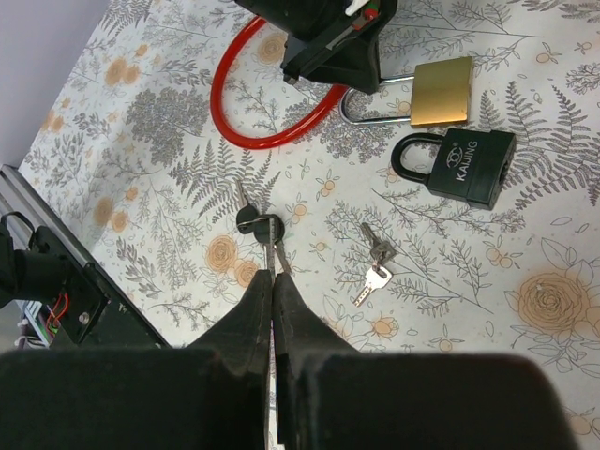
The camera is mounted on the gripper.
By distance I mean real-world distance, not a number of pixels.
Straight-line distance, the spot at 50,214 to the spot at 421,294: 0.540 m.
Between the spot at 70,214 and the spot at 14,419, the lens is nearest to the spot at 14,419.
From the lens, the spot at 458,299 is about 0.312 m away.
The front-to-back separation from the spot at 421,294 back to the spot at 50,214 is 0.258 m.
